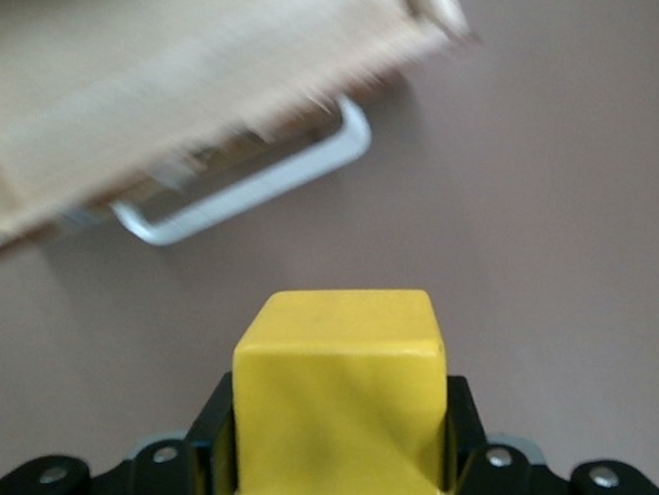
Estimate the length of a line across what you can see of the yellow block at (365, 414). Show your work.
True span ~ 4.9 cm
Opposite edges: (236, 417), (445, 413)
Span in the image = sqrt((445 - 236)**2 + (417 - 413)**2) = 209 px
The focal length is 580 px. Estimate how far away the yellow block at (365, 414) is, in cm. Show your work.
Depth = focal length * true span / span in the image = 580 * 4.9 / 209 = 13.6 cm
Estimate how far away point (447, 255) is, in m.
0.55
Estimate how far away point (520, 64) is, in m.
0.53
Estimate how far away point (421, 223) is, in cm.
54.1
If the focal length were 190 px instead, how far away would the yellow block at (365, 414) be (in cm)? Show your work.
Depth = focal length * true span / span in the image = 190 * 4.9 / 209 = 4.5 cm
